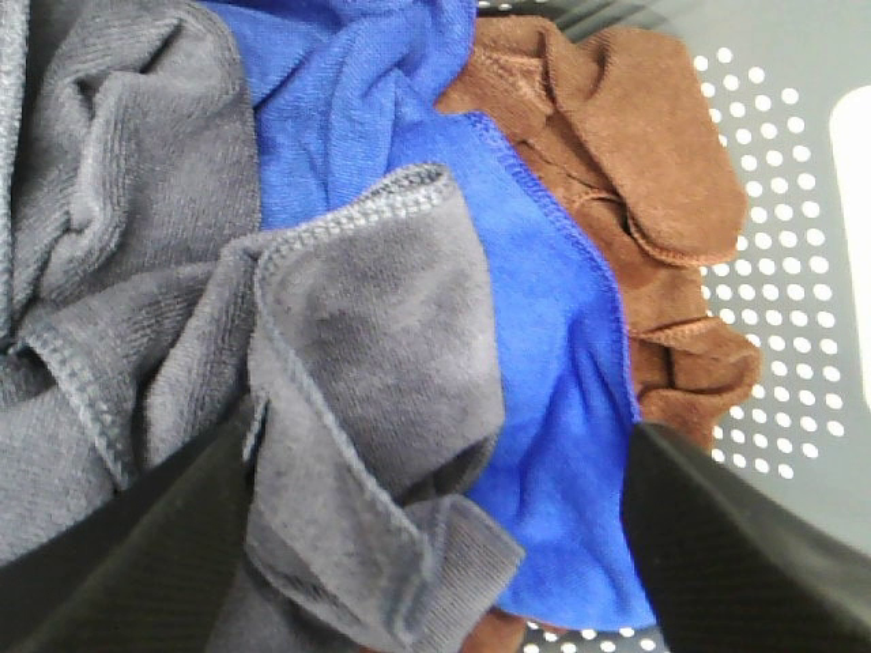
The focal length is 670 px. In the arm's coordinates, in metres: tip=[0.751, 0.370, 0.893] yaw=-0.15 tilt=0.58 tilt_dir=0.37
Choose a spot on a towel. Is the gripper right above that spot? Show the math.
Towel: pixel (354, 340)
Spot straight below the gripper: (308, 398)
Error right in the picture ≈ 0.012 m
Error up in the picture ≈ 0.015 m
Picture right, in the arm's axes = (cos(yaw), sin(yaw)) = (cos(-0.15), sin(-0.15)) = (0.989, -0.149)
Picture up, in the arm's axes = (-sin(yaw), cos(yaw)) = (0.149, 0.989)
Move = error right × picture right + error up × picture up = 0.012 × (0.989, -0.149) + 0.015 × (0.149, 0.989) = (0.014, 0.013) m
Goal = tip + move = (0.751, 0.370) + (0.014, 0.013) = (0.765, 0.383) m
Length of the move = √(0.014² + 0.013²) = 0.019 m
Lined up (within 0.02 m)? 0.019 < 0.02, so yes
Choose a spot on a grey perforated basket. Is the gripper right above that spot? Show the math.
Grey perforated basket: pixel (791, 135)
Spot straight below the gripper: (308, 398)
Error right in the picture ≈ 0.175 m
Error up in the picture ≈ 0.082 m
Picture right, in the arm's axes = (cos(yaw), sin(yaw)) = (cos(-0.15), sin(-0.15)) = (0.989, -0.149)
Picture up, in the arm's axes = (-sin(yaw), cos(yaw)) = (0.149, 0.989)
Move = error right × picture right + error up × picture up = 0.175 × (0.989, -0.149) + 0.082 × (0.149, 0.989) = (0.185, 0.055) m
Goal = tip + move = (0.751, 0.370) + (0.185, 0.055) = (0.936, 0.425) m
Length of the move = √(0.185² + 0.055²) = 0.193 m
Lined up (within 0.02 m)? 0.193 ≥ 0.02, so no
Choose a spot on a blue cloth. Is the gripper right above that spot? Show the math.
Blue cloth: pixel (545, 340)
Spot straight below the gripper: (308, 398)
Error right in the picture ≈ 0.111 m
Error up in the picture ≈ 0.004 m
Picture right, in the arm's axes = (cos(yaw), sin(yaw)) = (cos(-0.15), sin(-0.15)) = (0.989, -0.149)
Picture up, in the arm's axes = (-sin(yaw), cos(yaw)) = (0.149, 0.989)
Move = error right × picture right + error up × picture up = 0.111 × (0.989, -0.149) + 0.004 × (0.149, 0.989) = (0.110, -0.013) m
Goal = tip + move = (0.751, 0.370) + (0.110, -0.013) = (0.861, 0.357) m
Length of the move = √(0.110² + (-0.013)²) = 0.111 m
Lined up (within 0.02 m)? 0.111 ≥ 0.02, so no
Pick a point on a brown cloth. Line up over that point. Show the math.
Brown cloth: pixel (626, 148)
Spot straight below the gripper: (308, 398)
Error right in the picture ≈ 0.131 m
Error up in the picture ≈ 0.077 m
Picture right, in the arm's axes = (cos(yaw), sin(yaw)) = (cos(-0.15), sin(-0.15)) = (0.989, -0.149)
Picture up, in the arm's axes = (-sin(yaw), cos(yaw)) = (0.149, 0.989)
Move = error right × picture right + error up × picture up = 0.131 × (0.989, -0.149) + 0.077 × (0.149, 0.989) = (0.141, 0.057) m
Goal = tip + move = (0.751, 0.370) + (0.141, 0.057) = (0.892, 0.427) m
Length of the move = √(0.141² + 0.057²) = 0.152 m
Lined up before the move (within 0.02 m)? 0.152 ≥ 0.02, so no
